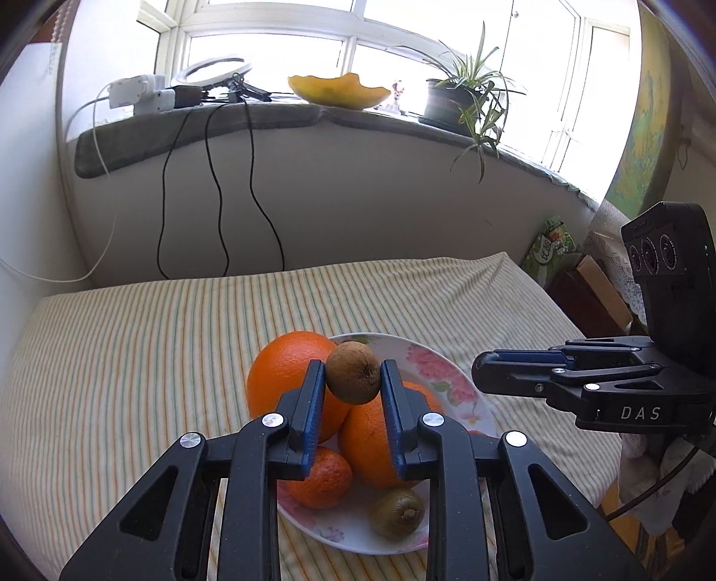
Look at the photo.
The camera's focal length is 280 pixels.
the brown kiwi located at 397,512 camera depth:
10.9 centimeters
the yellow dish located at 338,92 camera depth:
33.7 centimeters
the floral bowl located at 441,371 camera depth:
22.1 centimeters
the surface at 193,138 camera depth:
29.4 centimeters
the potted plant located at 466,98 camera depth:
37.9 centimeters
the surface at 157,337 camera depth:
21.6 centimeters
